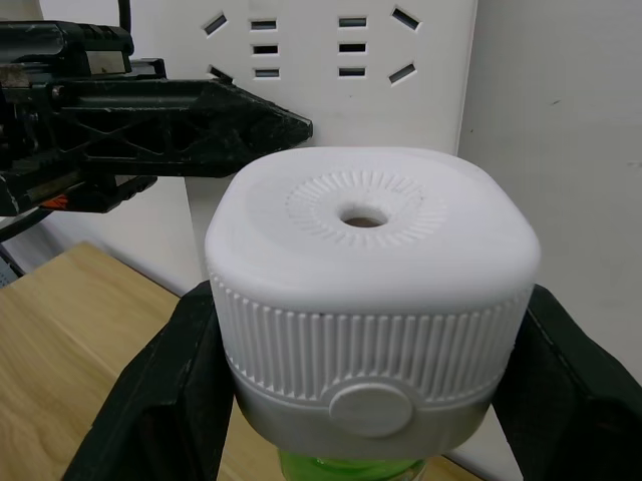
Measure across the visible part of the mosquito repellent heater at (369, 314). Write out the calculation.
Physical size ~ 5.0 cm
Edge pixels: (217, 314), (524, 314)
Apparent size = 524 - 217 = 307 px
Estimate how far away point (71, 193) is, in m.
0.12
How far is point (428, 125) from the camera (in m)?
0.12
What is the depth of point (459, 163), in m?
0.09
